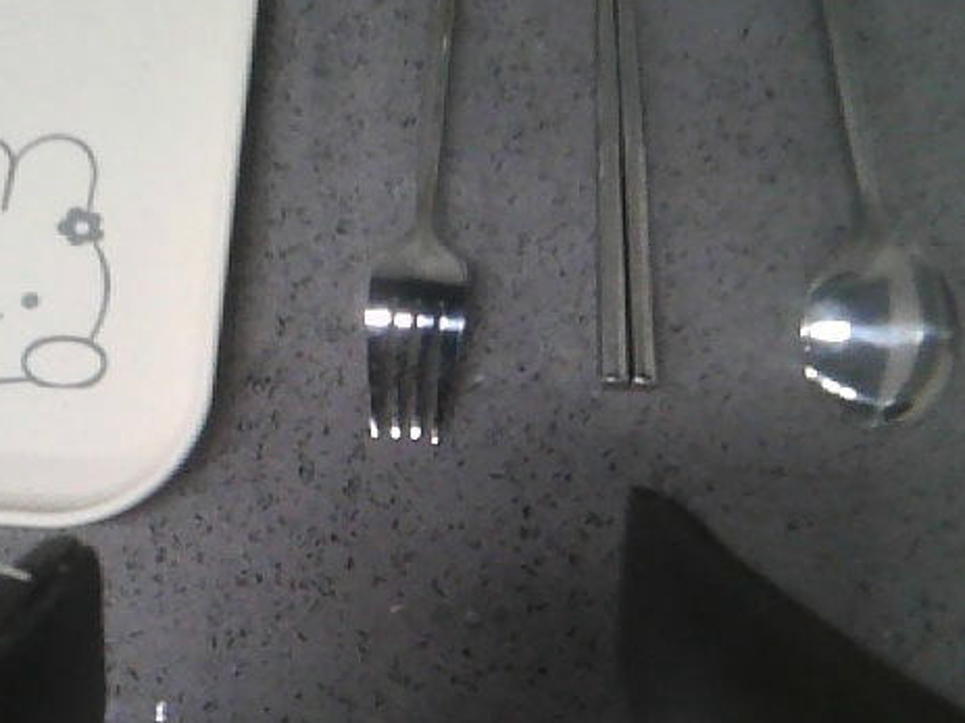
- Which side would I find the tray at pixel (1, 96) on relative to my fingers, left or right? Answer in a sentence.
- The tray at pixel (1, 96) is positioned to the gripper's left.
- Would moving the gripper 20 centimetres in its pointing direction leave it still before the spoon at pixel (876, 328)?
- no
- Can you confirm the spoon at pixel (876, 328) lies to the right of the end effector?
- yes
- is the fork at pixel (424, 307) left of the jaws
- no
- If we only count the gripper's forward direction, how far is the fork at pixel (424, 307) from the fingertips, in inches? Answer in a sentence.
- The approach-axis offset between the TCP and the fork at pixel (424, 307) is 5.6 inches.
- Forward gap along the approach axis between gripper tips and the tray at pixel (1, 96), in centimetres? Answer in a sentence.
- For the fingertips to be even with the tray at pixel (1, 96), the arm must advance 18.7 centimetres.
